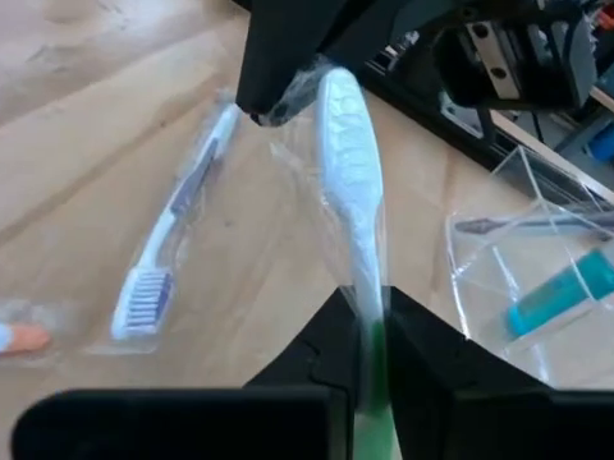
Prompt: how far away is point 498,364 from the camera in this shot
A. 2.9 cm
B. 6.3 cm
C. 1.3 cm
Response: B. 6.3 cm

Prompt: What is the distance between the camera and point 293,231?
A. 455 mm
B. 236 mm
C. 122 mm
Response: B. 236 mm

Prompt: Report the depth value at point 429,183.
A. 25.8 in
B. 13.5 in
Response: B. 13.5 in

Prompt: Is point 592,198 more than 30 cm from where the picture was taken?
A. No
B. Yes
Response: B. Yes

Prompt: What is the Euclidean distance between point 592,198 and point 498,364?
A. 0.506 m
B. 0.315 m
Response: A. 0.506 m

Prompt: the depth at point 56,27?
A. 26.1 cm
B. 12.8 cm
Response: A. 26.1 cm

